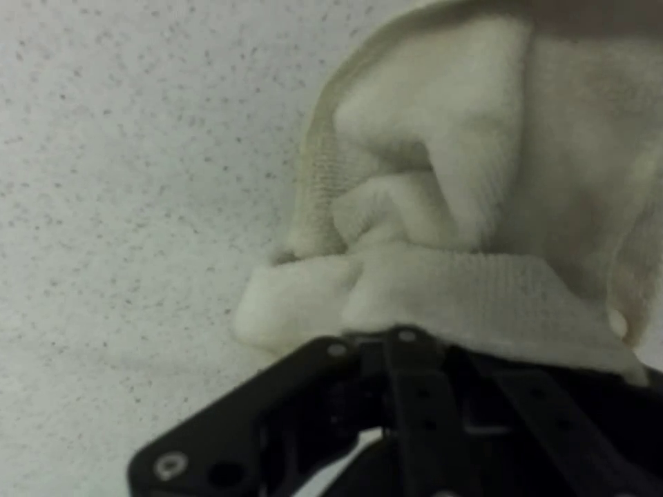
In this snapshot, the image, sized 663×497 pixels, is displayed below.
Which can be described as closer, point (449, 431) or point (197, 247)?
point (449, 431)

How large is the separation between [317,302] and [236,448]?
0.08 metres

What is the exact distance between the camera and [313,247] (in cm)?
17.2

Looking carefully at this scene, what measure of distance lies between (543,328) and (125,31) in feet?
0.46

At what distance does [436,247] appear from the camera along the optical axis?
14.9 cm

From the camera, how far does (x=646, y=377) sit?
11.1cm

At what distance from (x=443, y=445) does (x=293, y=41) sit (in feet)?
0.39

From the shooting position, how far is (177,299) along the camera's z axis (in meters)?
0.20

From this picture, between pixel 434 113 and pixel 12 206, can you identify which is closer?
pixel 434 113

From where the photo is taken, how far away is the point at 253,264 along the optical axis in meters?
0.19

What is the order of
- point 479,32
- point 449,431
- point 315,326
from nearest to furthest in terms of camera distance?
1. point 449,431
2. point 479,32
3. point 315,326

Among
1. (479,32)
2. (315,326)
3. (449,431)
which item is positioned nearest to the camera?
(449,431)

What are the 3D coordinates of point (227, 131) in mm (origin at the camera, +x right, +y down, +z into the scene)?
(-33, -38, 162)

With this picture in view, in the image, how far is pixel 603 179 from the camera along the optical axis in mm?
160

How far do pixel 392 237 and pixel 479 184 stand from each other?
30 millimetres

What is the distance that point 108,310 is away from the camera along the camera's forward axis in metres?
0.20

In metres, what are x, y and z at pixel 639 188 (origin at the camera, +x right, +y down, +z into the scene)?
(0.096, -0.019, 0.162)

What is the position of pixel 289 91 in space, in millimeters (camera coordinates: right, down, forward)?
(-13, -49, 157)

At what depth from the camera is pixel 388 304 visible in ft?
0.46

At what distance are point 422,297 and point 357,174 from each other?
4.7 cm

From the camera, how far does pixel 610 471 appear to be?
0.08 meters

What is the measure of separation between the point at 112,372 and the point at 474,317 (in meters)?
0.16

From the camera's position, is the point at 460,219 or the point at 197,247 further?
the point at 197,247
